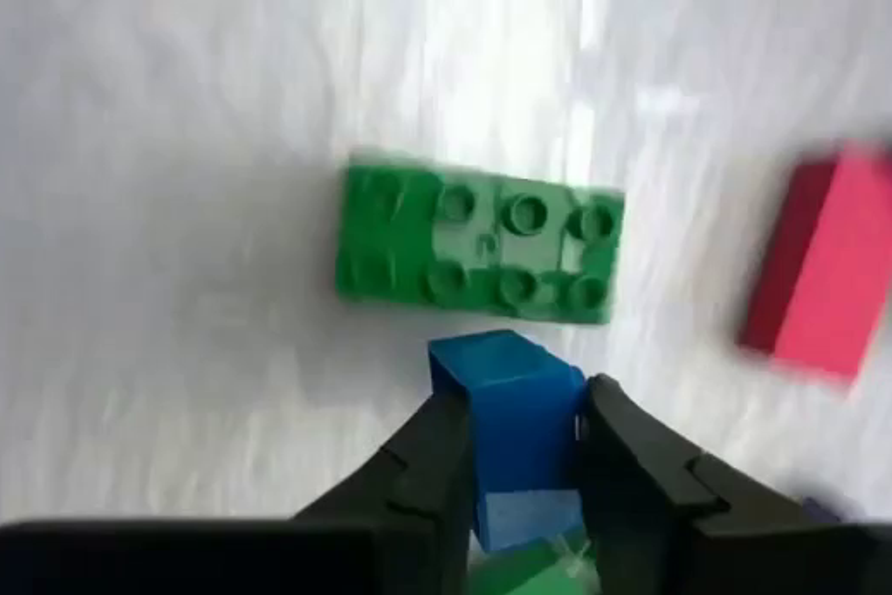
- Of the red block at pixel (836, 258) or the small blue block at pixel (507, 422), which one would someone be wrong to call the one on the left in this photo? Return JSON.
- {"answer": "the red block"}
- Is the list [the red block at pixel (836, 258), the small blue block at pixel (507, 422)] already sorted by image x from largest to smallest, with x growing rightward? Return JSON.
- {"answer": "yes"}
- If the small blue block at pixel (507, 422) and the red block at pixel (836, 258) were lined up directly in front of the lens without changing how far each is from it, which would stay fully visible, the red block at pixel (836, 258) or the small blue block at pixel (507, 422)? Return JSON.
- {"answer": "the small blue block"}
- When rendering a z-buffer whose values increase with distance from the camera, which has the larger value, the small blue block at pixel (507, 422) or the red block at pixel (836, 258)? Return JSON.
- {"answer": "the red block"}
